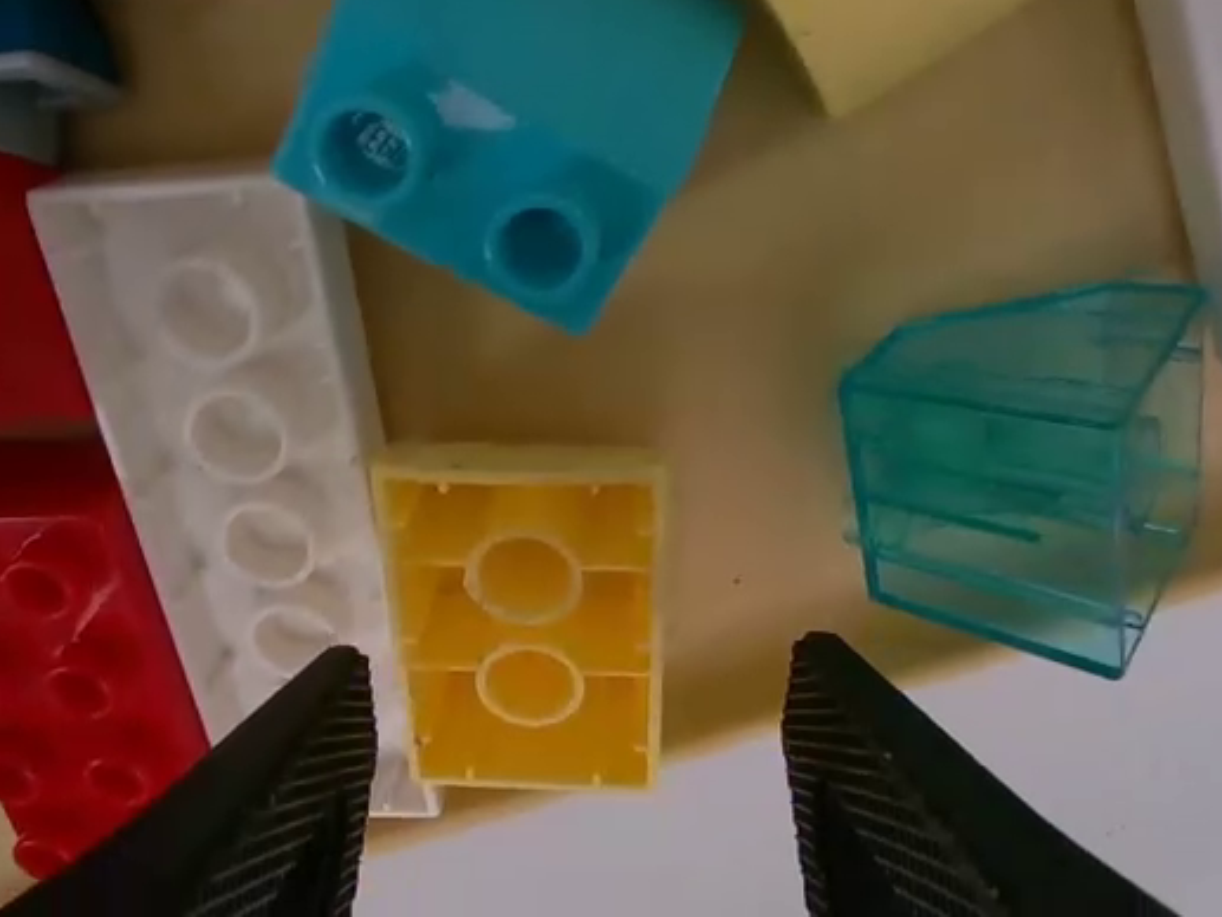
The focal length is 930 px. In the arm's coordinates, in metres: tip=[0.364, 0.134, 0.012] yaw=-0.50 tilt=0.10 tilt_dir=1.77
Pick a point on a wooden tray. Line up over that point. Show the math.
Wooden tray: at (745, 469)
Where the gripper would land: (591, 590)
Offset right in the picture ≈ 0.019 m
Offset up in the picture ≈ 0.008 m
Picture right, in the arm's axes = (cos(yaw), sin(yaw)) = (cos(-0.50), sin(-0.50)) = (0.878, -0.479)
Picture up, in the arm's axes = (-sin(yaw), cos(yaw)) = (0.479, 0.878)
Move = offset right * picture right + offset up * picture up = 0.019 * (0.878, -0.479) + 0.008 * (0.479, 0.878) = (0.021, -0.002) m
Target = tip + move = (0.364, 0.134) + (0.021, -0.002) = (0.385, 0.132) m
Distance to move = sqrt(0.021^2 + (-0.002)^2) = 0.021 m
Lined up to begin with (within 0.02 m)? 0.021 >= 0.02, so no
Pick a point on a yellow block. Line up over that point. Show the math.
Yellow block: at (523, 620)
Where the gripper would land: (591, 590)
Offset right in the picture ≈ -0.008 m
Offset up in the picture ≈ -0.003 m
Picture right, in the arm's axes = (cos(yaw), sin(yaw)) = (cos(-0.50), sin(-0.50)) = (0.878, -0.479)
Picture up, in the arm's axes = (-sin(yaw), cos(yaw)) = (0.479, 0.878)
Move = offset right * picture right + offset up * picture up = -0.008 * (0.878, -0.479) + (-0.003) * (0.479, 0.878) = (-0.008, 0.001) m
Target = tip + move = (0.364, 0.134) + (-0.008, 0.001) = (0.356, 0.135) m
Distance to move = sqrt((-0.008)^2 + 0.001^2) = 0.008 m
Lined up to begin with (within 0.02 m)? 0.008 < 0.02, so yes
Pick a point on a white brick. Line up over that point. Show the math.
White brick: at (239, 424)
Where the gripper would land: (591, 590)
Offset right in the picture ≈ -0.042 m
Offset up in the picture ≈ 0.019 m
Picture right, in the arm's axes = (cos(yaw), sin(yaw)) = (cos(-0.50), sin(-0.50)) = (0.878, -0.479)
Picture up, in the arm's axes = (-sin(yaw), cos(yaw)) = (0.479, 0.878)
Move = offset right * picture right + offset up * picture up = -0.042 * (0.878, -0.479) + 0.019 * (0.479, 0.878) = (-0.028, 0.037) m
Target = tip + move = (0.364, 0.134) + (-0.028, 0.037) = (0.336, 0.171) m
Distance to move = sqrt((-0.028)^2 + 0.037^2) = 0.046 m
Lined up to begin with (within 0.02 m)? 0.046 >= 0.02, so no
